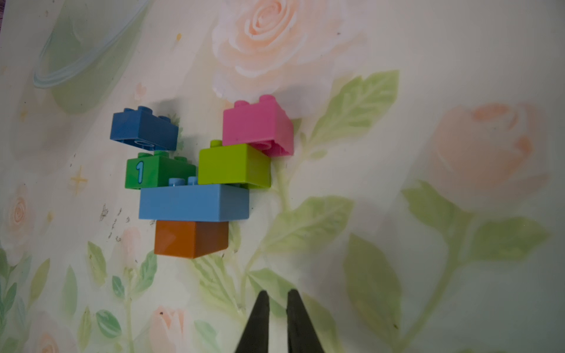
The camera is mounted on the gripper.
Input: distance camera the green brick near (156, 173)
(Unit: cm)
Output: about 12.7 cm
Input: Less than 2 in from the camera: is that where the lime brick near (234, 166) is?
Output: no
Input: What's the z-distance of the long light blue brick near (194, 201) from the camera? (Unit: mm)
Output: about 111 mm
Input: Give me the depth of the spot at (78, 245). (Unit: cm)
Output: about 20.2 cm
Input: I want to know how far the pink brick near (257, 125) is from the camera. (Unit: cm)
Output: about 10.4 cm
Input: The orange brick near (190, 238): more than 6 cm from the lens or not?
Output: yes
